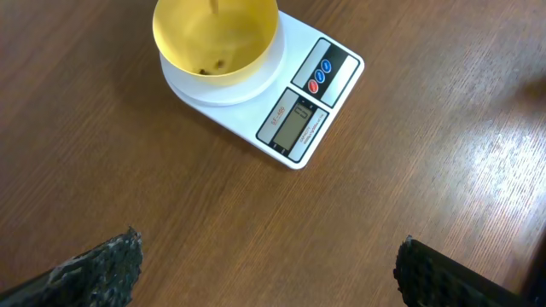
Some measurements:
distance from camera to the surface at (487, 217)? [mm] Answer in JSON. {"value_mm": 292}
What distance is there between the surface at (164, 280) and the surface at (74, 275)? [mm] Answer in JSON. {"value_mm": 261}
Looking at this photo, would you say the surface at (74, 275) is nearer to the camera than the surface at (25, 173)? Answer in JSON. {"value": true}
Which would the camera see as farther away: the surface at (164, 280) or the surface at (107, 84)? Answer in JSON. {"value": "surface at (107, 84)"}
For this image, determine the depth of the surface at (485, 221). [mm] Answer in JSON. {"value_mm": 292}
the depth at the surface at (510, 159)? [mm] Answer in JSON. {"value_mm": 304}
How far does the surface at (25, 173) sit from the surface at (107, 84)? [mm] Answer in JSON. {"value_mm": 141}
